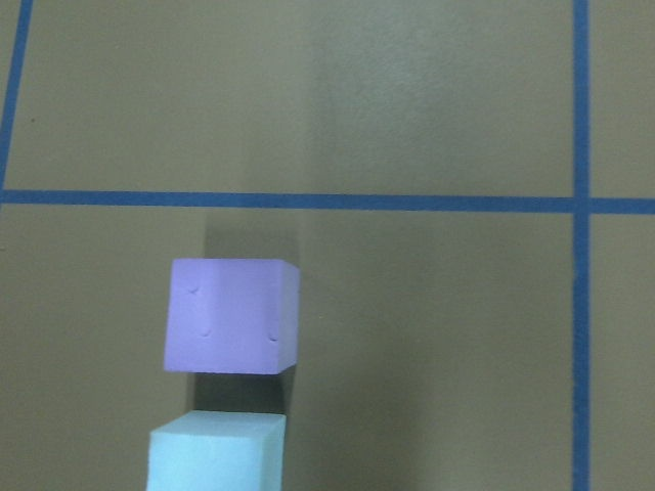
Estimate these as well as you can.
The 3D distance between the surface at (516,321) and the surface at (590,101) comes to 15.1cm.
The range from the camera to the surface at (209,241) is 31.9cm.
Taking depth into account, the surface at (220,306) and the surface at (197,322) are 1.5cm apart.
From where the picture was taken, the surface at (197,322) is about 25.0cm away.
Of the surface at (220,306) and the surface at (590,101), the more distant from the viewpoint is the surface at (590,101).
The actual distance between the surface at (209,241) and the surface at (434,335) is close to 16.0cm.
